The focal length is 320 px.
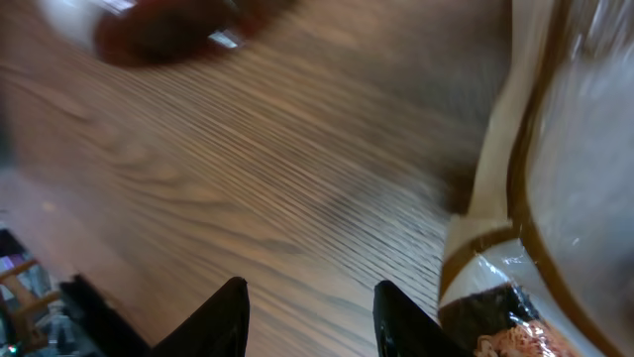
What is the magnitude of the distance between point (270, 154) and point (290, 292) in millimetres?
74

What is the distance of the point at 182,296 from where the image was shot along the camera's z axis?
9.10 inches

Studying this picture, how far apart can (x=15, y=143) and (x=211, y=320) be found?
1.253 ft

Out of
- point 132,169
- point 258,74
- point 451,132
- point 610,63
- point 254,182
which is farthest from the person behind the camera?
point 132,169

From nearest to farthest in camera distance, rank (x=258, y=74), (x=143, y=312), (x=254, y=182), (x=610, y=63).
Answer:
(x=610, y=63)
(x=258, y=74)
(x=254, y=182)
(x=143, y=312)

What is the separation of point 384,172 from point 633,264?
0.247 ft

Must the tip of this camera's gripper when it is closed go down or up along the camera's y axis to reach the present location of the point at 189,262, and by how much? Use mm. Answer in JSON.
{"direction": "down", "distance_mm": 22}

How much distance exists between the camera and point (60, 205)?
306 millimetres

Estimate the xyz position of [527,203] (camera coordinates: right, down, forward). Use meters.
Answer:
(0.066, 0.008, 0.099)

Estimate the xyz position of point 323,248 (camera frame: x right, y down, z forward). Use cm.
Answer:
(0.4, 3.3, 14.8)

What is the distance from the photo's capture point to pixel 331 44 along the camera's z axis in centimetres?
11.8

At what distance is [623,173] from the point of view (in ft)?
0.280

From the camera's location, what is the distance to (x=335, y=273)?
0.488 feet

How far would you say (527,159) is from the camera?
0.096 m

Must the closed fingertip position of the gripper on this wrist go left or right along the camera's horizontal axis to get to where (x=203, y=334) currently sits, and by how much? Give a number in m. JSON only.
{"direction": "left", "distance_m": 0.021}

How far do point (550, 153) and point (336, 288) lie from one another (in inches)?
4.00

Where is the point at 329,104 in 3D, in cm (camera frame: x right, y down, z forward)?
(0.6, -2.8, 12.5)

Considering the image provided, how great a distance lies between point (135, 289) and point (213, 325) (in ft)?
0.833

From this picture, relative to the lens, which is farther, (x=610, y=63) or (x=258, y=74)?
(x=258, y=74)

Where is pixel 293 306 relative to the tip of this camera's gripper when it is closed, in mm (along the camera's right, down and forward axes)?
(-11, 34, 76)

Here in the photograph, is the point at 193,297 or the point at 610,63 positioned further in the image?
the point at 193,297

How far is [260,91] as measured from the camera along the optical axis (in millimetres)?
141

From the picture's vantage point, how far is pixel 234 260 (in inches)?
7.34

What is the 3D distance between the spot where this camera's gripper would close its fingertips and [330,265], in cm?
5.5

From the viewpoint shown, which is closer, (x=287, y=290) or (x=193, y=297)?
(x=287, y=290)

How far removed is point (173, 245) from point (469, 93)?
0.199 metres

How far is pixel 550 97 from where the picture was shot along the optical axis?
0.291ft
